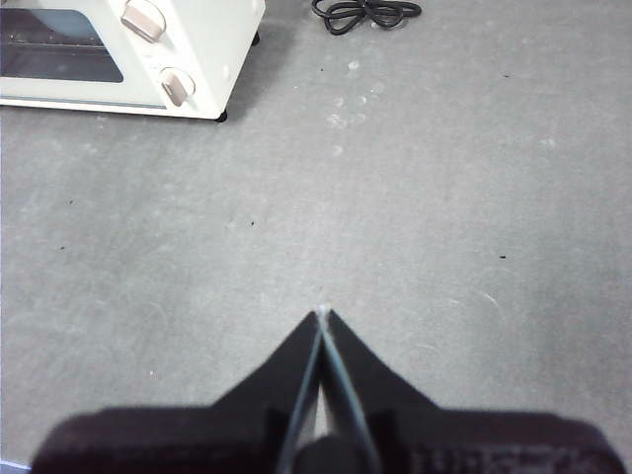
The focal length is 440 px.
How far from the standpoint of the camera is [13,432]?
380 mm

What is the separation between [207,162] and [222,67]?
0.105 metres

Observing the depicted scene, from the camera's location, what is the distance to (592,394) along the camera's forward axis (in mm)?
347

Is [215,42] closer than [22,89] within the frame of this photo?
Yes

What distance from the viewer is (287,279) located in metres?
0.426

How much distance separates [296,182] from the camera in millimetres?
483

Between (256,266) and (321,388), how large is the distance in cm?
32.1

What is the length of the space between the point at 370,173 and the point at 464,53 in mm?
214

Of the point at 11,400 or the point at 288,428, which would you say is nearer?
the point at 288,428

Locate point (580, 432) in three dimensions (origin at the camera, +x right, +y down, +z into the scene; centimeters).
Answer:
(3.2, 2.4, 5.5)

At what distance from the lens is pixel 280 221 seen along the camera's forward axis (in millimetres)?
460

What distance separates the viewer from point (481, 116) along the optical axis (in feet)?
1.639

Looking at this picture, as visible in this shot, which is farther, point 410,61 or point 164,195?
point 410,61

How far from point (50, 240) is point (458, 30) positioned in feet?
1.792

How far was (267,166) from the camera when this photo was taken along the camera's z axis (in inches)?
19.61

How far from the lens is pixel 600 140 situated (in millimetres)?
465

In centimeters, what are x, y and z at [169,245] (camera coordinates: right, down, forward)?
(-15.9, 1.0, 46.0)

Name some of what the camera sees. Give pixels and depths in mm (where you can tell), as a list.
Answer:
- oven (128,54): 444 mm
- cord (365,14)
